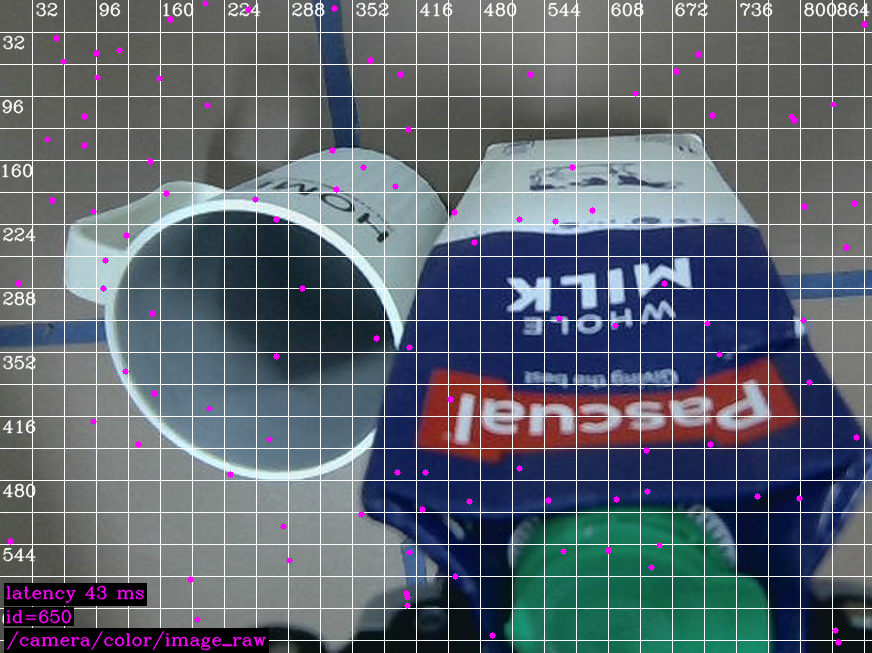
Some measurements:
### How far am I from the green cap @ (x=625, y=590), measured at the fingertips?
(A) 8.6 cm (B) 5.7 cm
B

